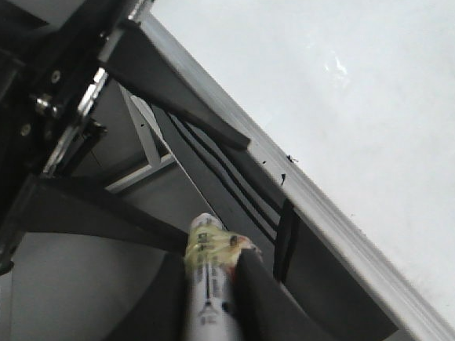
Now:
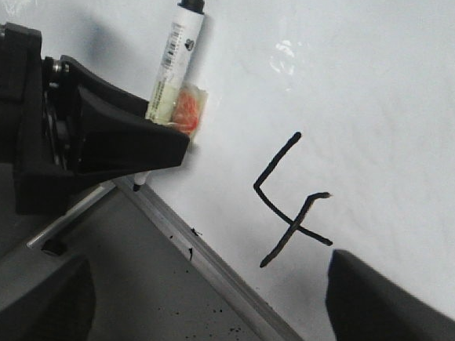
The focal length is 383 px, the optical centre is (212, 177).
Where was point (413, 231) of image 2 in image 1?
out of view
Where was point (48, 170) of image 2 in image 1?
moved
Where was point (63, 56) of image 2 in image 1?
moved
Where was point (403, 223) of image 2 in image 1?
out of view
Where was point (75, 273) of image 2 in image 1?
on the gripper
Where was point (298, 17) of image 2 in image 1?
out of view
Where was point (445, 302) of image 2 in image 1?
out of view
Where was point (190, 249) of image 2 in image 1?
[282, 175]
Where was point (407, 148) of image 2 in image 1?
out of view
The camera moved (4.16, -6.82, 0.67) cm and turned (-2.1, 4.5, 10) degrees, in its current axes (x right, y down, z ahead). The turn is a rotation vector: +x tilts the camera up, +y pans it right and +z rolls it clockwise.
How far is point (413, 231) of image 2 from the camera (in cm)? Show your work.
In image 1: out of view, so can't triangulate
Depth ≈ 17.9 cm
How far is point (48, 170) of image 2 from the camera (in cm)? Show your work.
In image 1: it moved, so can't triangulate
Depth ≈ 15.5 cm
